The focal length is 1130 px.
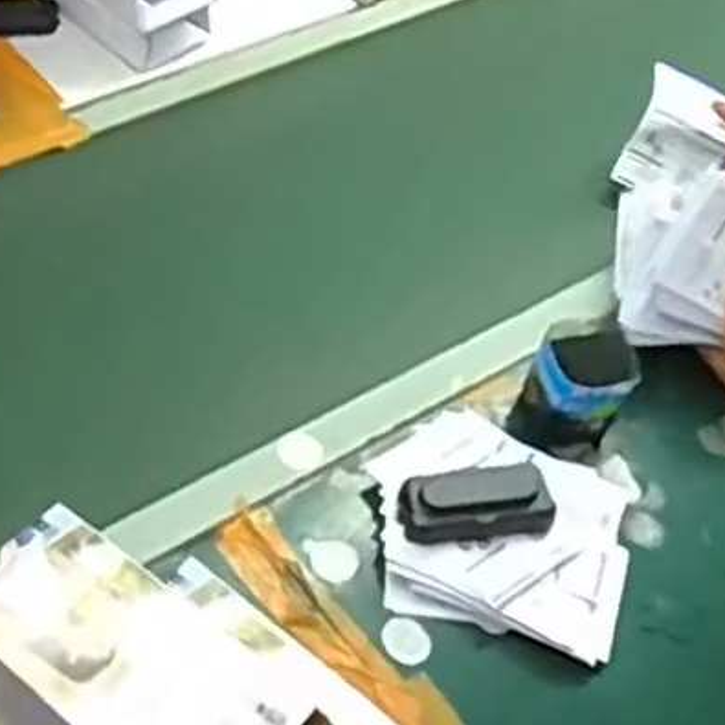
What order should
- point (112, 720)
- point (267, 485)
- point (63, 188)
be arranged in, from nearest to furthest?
point (112, 720) < point (267, 485) < point (63, 188)

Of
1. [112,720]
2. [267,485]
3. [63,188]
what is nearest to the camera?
[112,720]

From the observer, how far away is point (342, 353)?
3.318ft

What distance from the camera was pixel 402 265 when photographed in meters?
1.067

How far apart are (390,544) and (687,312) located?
31.6cm

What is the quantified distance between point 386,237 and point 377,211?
31mm

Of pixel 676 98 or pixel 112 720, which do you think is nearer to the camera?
pixel 112 720

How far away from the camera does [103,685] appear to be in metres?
0.574

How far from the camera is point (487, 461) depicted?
879 mm

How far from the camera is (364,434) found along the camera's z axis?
0.892m

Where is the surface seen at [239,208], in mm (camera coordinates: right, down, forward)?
(-120, -147, 1085)

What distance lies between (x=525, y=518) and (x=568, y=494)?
0.048 meters

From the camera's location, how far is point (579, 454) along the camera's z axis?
93.7cm

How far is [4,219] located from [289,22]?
401 mm

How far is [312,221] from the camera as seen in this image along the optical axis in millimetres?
1083

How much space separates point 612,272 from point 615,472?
0.691 ft

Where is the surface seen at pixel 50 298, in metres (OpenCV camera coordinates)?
(-0.287, -0.059, 1.011)

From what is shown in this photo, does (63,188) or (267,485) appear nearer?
(267,485)

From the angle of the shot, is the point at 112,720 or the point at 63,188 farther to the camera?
the point at 63,188

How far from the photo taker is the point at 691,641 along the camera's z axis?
0.836 meters

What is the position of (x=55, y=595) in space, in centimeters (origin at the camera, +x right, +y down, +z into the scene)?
(-16.8, 12.8, 59.7)

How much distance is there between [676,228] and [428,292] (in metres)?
0.215

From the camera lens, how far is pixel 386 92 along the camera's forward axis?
3.891 feet
